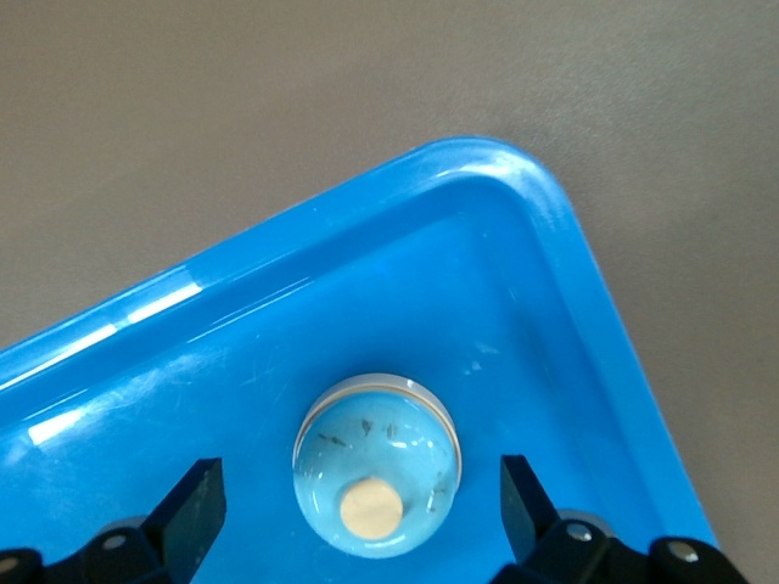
Query: The pale blue bell — how wide is it in reality? No need to be exact.
Result: 6 centimeters
Query: Compute the depth of the pale blue bell in camera coordinates. No need to be exact.
Result: 15 centimeters
